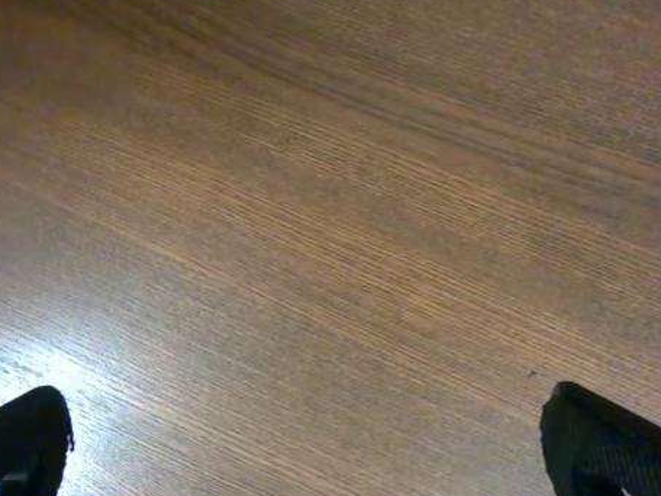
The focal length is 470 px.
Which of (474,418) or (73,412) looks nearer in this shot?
(474,418)

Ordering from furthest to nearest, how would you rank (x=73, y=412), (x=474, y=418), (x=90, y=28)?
(x=90, y=28)
(x=73, y=412)
(x=474, y=418)

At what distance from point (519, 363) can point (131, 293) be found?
0.198 metres

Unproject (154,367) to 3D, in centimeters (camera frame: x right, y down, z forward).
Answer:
(-9.1, 6.2, 24.1)

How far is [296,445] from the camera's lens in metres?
0.230

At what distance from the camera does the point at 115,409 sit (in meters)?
0.242

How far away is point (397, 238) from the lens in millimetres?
233

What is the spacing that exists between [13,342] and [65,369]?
0.115 feet

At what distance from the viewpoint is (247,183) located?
24.5 centimetres

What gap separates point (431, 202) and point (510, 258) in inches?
1.82

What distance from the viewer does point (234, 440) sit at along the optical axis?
23.3 cm

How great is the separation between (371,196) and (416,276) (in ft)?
0.148

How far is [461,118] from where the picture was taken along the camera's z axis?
0.235m

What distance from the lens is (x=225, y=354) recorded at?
23.8 centimetres

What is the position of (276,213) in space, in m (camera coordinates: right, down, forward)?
(-0.028, -0.018, 0.241)

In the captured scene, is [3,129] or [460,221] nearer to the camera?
[460,221]

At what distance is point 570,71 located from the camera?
0.231 meters

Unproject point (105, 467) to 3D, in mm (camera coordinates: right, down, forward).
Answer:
(-117, 114, 239)

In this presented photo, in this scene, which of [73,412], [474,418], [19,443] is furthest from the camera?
[73,412]

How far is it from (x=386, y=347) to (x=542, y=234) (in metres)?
0.092

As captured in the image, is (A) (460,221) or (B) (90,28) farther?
(B) (90,28)

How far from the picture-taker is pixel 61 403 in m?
0.092

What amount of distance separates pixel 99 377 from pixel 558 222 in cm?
24.5
